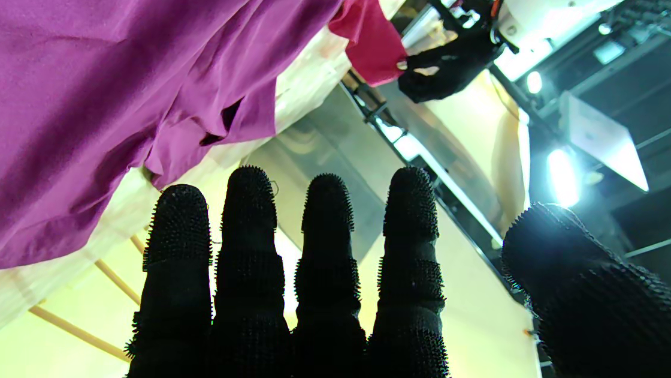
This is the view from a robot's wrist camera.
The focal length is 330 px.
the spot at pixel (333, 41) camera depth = 0.554 metres
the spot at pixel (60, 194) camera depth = 0.253 metres
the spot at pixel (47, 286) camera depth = 0.393 metres
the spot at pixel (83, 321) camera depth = 0.470 metres
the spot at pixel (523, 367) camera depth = 1.034 metres
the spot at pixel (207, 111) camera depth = 0.299 metres
